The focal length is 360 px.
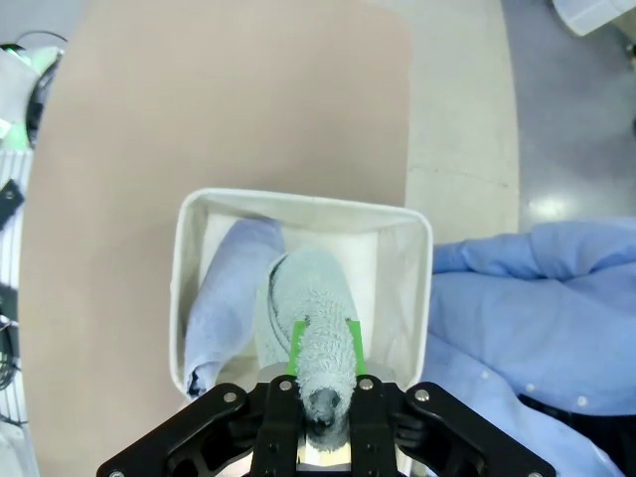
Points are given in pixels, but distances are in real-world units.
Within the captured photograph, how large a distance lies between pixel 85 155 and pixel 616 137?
3014 millimetres

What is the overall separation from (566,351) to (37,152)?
2.591 ft

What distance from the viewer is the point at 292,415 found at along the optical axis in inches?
3.55

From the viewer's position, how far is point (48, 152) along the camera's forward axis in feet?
1.406

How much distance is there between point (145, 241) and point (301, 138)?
26.8 cm

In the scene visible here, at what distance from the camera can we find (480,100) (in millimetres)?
1590

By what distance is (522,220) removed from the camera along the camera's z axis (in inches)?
64.61

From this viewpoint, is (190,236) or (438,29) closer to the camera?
(190,236)

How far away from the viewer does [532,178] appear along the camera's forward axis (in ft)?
5.467

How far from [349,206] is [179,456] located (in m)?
0.326

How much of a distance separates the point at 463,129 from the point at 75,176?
5.222 ft

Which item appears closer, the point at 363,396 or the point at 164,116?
the point at 363,396

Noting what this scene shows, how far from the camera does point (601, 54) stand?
6.329 feet

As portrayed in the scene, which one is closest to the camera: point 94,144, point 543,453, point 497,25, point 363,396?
point 363,396

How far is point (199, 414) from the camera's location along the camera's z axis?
3.57 inches

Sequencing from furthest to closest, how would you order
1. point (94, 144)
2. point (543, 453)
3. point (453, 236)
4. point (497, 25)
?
point (497, 25) → point (453, 236) → point (94, 144) → point (543, 453)

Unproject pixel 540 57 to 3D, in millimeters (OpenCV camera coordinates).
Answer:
(1382, -1186, 1732)

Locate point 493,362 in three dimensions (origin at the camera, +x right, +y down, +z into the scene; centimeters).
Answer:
(24.6, 16.2, 45.1)

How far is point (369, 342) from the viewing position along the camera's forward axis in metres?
0.520

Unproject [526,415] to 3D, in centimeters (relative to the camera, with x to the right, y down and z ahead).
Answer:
(25.4, 20.6, 35.7)

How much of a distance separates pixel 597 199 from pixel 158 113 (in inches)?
96.49

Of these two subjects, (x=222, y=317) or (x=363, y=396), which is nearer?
(x=363, y=396)

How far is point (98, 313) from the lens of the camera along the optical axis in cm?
44.6
